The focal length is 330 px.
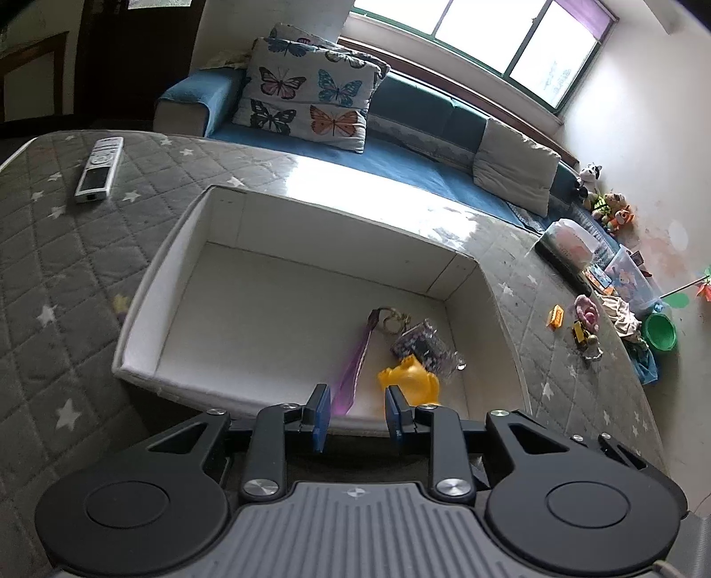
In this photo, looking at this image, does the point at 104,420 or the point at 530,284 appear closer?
the point at 104,420

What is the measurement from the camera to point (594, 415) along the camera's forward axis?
1.134 ft

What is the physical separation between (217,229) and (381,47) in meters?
2.250

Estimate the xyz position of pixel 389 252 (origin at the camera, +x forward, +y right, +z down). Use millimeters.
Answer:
(310, 30, -57)

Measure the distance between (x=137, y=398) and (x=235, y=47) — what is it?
1816 millimetres

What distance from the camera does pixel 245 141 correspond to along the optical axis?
108.4 cm

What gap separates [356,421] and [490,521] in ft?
0.374

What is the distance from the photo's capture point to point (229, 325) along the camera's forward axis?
0.247 m

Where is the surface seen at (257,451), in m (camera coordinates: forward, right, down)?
(0.070, -0.024, 0.033)

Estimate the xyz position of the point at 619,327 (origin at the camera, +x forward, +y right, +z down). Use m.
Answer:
(1.193, 1.222, 0.072)

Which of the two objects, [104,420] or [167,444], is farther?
[104,420]

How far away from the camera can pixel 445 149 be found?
1.663m

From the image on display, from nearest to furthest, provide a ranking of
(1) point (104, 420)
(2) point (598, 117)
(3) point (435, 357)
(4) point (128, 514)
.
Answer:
1. (4) point (128, 514)
2. (1) point (104, 420)
3. (3) point (435, 357)
4. (2) point (598, 117)

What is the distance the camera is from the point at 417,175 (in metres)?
1.425

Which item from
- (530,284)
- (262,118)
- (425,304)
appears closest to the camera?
(425,304)

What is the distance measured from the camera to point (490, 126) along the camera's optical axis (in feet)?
5.148

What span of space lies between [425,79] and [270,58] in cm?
103.3

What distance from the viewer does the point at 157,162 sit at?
1.144 feet

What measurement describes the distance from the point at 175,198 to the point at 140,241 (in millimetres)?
82

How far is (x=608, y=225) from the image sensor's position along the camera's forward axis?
1.699 metres

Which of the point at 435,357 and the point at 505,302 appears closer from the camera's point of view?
the point at 435,357

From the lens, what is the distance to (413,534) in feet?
0.156

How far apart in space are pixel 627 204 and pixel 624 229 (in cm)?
18.1
